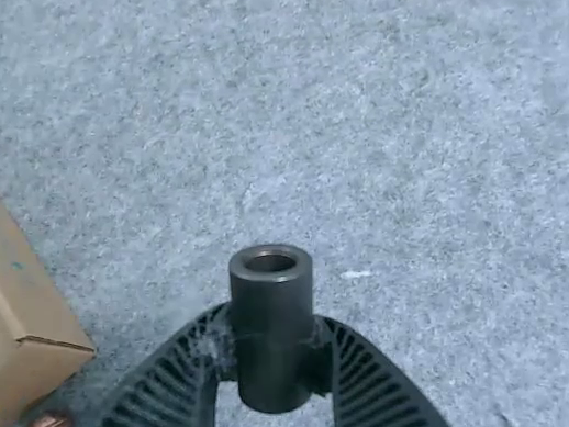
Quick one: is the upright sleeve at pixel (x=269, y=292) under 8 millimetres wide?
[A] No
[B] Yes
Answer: A
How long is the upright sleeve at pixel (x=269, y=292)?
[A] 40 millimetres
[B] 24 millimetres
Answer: A
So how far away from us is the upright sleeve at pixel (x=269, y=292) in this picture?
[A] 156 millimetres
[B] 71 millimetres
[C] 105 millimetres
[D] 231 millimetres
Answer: C
